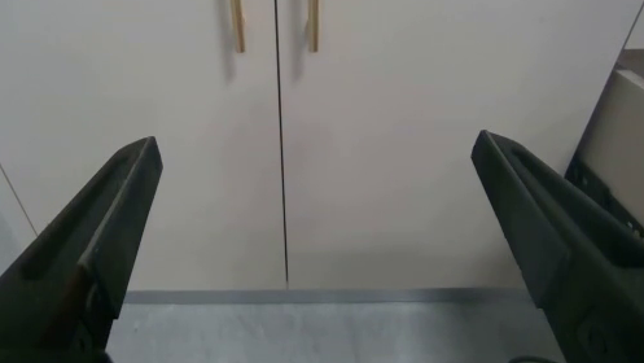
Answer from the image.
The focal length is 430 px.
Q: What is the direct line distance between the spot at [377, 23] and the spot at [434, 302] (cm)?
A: 59.0 centimetres.
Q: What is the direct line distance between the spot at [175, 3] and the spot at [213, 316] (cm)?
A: 59.0 centimetres.
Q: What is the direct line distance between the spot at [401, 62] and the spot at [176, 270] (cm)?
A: 48.6 centimetres.
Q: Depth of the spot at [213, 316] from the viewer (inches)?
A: 31.8 inches.
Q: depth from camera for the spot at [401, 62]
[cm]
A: 49.4 centimetres.
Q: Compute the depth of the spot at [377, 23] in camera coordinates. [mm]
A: 463 millimetres.
